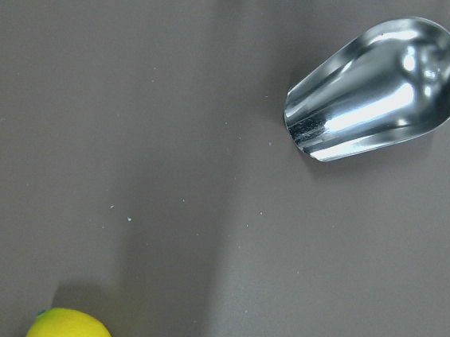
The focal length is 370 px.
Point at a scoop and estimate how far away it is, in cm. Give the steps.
Location: (393, 84)
Opposite edges: (384, 22), (416, 136)
Size in the image = √((416 - 384)² + (136 - 22)²) = 118 px
True size ≈ 9.6 cm
Depth = focal length · true size / size in the image = 370 · 9.6 / 118 = 30.1 cm
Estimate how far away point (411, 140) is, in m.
0.329
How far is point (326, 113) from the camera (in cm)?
31.4
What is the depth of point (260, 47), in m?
0.336
